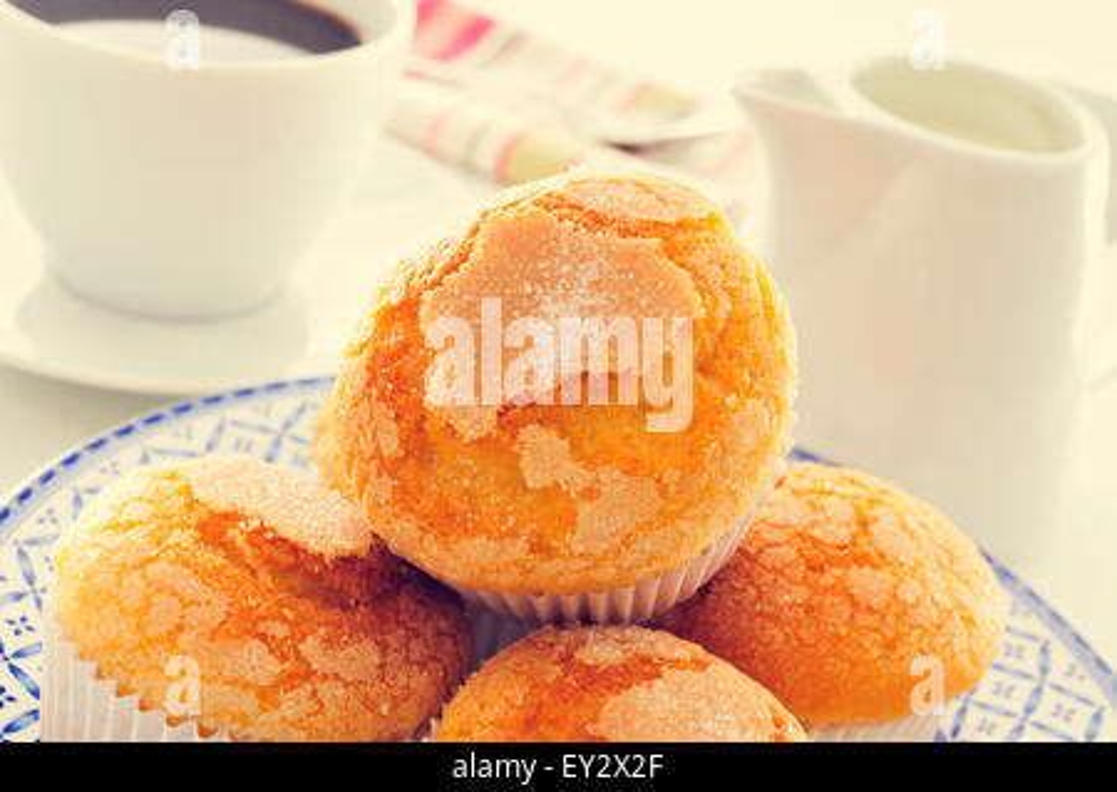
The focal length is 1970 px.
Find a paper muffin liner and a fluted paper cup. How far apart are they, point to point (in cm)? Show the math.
Paper muffin liner: at (621, 597), depth ≈ 28.7 cm
Fluted paper cup: at (100, 703), depth ≈ 28.4 cm
Difference in the image plane ≈ 7.6 cm
Depth difference = 28.7 - 28.4 = 0.3 cm
Straight-line distance = √(difference in the image plane² + depth difference²) = √(7.6² + 0.3²) = 7.6 cm
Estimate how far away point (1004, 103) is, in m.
0.380
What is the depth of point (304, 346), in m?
0.402
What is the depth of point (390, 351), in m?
0.284
